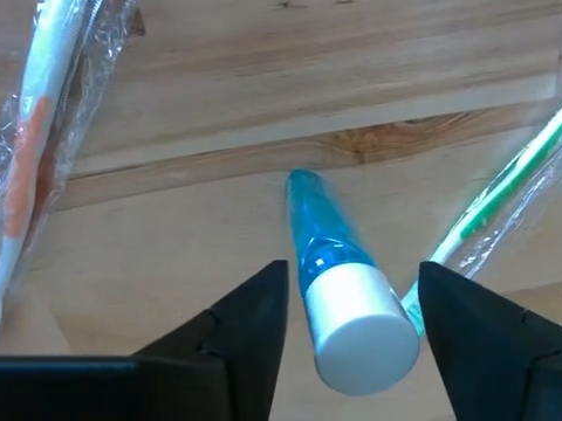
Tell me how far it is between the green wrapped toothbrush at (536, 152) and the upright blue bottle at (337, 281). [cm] 11.6 cm.
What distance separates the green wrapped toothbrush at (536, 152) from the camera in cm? 14.4 cm.
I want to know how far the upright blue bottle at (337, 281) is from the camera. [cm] 8.5 cm.
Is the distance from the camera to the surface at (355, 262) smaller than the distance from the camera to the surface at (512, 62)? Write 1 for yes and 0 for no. 1
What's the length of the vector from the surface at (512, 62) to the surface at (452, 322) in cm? 11.4 cm.
